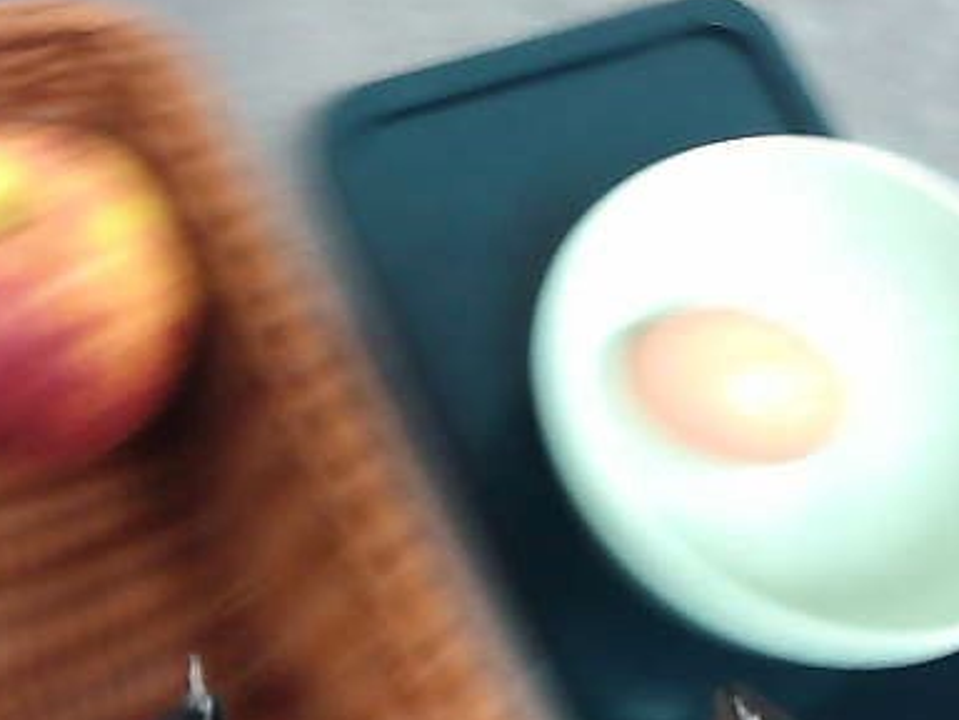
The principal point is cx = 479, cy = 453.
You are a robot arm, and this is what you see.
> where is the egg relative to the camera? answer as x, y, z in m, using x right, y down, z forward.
(0.071, -0.021, 0.323)
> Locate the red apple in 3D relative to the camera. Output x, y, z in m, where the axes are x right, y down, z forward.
(-0.096, -0.037, 0.231)
